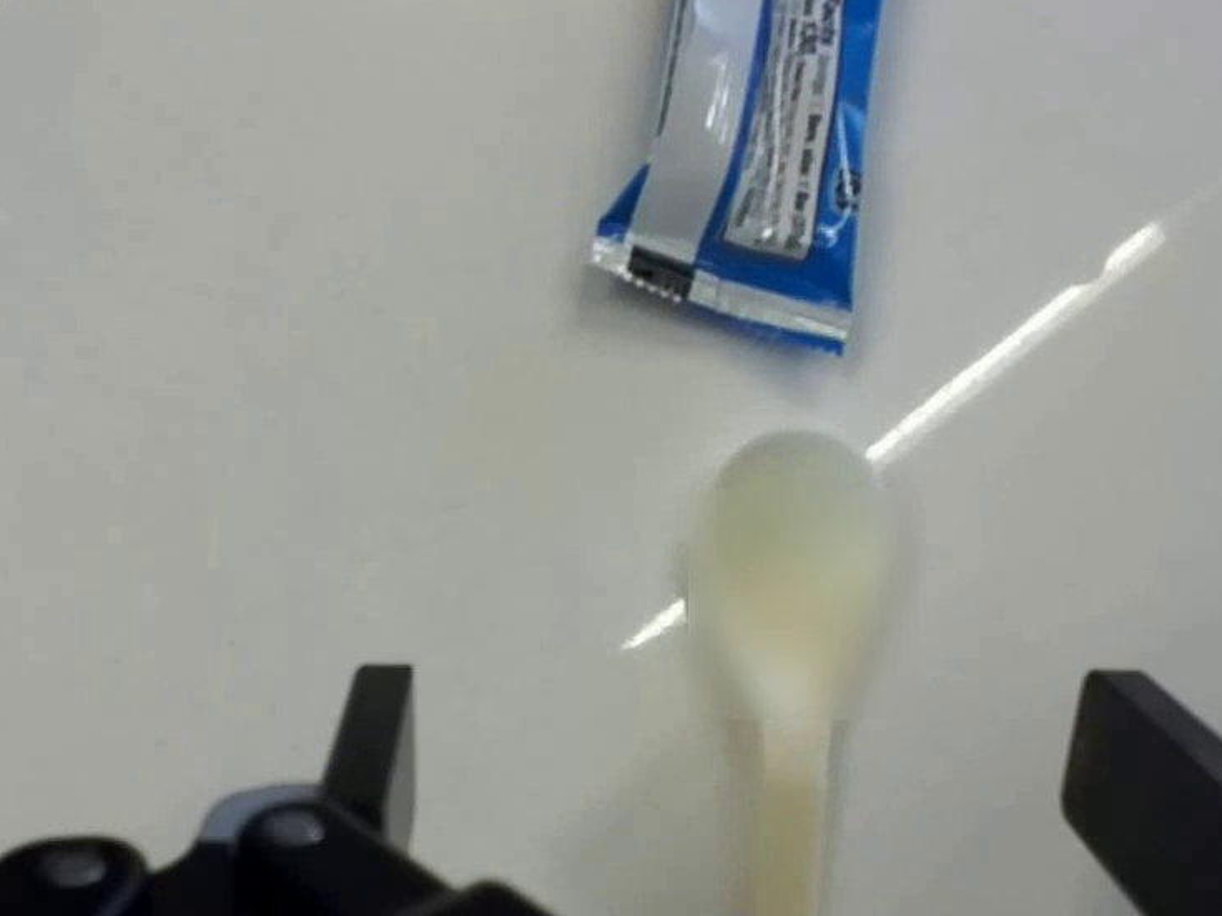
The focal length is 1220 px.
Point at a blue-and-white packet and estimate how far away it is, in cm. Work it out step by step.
Location: (765, 168)
Edge pixels: (648, 149), (863, 170)
Size in the image = √((863 − 648)² + (170 − 149)²) = 216 px
Physical size ≈ 4.2 cm
Distance from the camera = focal length × physical size / size in the image = 1220 × 4.2 / 216 = 23.7 cm
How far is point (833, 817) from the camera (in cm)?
22.4
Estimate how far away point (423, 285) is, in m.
0.227
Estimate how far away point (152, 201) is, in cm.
22.2
